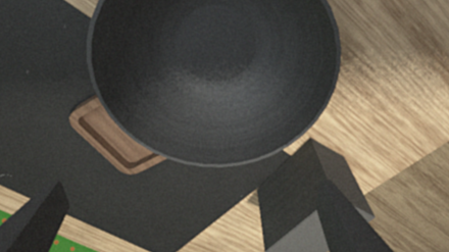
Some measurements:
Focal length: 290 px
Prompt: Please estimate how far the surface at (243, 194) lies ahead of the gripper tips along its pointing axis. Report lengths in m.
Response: It's 0.165 metres.

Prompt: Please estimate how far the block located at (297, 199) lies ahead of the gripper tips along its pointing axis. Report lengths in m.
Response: It's 0.110 metres.

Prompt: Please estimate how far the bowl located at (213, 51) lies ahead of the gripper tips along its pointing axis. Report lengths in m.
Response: It's 0.160 metres.

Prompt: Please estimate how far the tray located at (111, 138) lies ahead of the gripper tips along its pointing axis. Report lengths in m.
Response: It's 0.163 metres.

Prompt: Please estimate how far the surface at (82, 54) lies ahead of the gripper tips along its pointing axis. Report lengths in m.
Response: It's 0.166 metres.

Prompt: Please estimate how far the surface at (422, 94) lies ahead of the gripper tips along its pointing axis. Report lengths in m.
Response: It's 0.161 metres.

